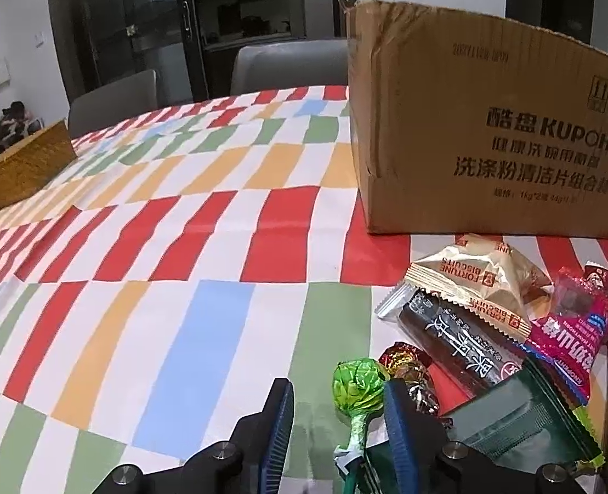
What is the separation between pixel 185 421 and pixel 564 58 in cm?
27.9

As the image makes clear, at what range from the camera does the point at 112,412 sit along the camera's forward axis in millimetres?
141

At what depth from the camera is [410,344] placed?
0.488 feet

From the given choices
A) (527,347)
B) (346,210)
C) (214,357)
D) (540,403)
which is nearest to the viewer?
(540,403)

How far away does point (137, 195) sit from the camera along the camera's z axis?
0.335 metres

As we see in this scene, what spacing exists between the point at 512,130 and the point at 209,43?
3.977 meters

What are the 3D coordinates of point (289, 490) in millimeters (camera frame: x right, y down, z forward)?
(-8, 94, 107)

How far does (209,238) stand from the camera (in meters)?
0.248

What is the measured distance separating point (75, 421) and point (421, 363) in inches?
7.33

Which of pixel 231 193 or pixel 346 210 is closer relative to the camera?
pixel 346 210

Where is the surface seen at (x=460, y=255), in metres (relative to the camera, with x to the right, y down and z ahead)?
(0.077, 0.003, 0.155)

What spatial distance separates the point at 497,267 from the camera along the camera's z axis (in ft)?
0.472

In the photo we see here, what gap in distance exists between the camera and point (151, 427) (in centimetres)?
13.4

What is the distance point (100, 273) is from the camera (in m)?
0.235

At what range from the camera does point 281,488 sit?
10.8 cm

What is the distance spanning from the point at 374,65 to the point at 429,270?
0.359 feet

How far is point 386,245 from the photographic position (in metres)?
0.217

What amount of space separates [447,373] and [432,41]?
0.164 metres

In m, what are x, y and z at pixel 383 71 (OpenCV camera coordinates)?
(0.038, -0.092, 0.155)

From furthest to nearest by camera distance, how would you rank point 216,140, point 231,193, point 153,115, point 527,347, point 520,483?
1. point 153,115
2. point 216,140
3. point 231,193
4. point 527,347
5. point 520,483

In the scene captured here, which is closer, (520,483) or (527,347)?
(520,483)

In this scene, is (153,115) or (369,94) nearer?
(369,94)

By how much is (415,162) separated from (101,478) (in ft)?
0.782
